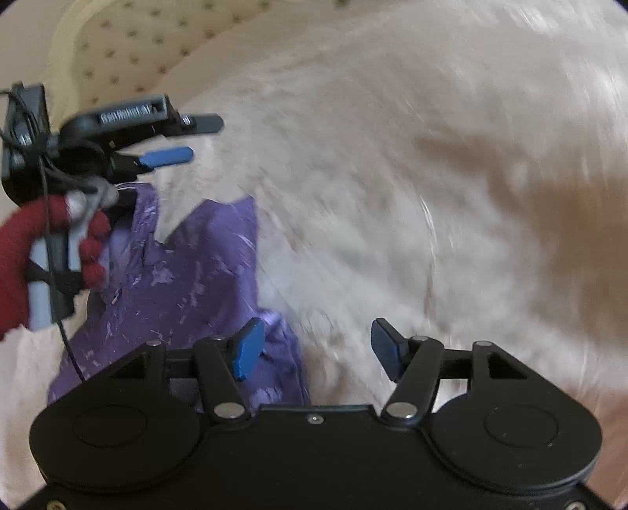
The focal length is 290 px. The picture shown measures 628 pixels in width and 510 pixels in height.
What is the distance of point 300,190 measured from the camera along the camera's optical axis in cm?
25.1

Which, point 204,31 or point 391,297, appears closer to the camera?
point 391,297

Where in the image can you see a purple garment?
(188, 283)

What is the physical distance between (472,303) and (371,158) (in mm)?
138

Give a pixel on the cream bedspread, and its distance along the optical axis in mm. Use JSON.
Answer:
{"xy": [431, 176], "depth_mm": 181}

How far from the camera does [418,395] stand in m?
0.06

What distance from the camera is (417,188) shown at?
186mm

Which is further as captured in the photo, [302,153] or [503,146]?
[302,153]

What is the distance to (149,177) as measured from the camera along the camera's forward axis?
1.698 ft

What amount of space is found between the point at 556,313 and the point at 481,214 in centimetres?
7.5

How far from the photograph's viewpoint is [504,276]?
13.3 centimetres

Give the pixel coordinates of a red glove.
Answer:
[23,251]

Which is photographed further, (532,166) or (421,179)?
(421,179)

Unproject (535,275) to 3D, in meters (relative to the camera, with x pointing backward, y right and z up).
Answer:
(-0.121, 0.117, -0.010)

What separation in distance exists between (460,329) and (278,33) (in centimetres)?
75.5

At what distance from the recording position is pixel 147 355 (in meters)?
0.08

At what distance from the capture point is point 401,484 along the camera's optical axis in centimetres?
3.6

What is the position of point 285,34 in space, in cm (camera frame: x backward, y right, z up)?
(-52.9, -7.3, 52.7)

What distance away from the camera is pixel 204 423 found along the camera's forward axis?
0.05 m

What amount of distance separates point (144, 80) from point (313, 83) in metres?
1.18
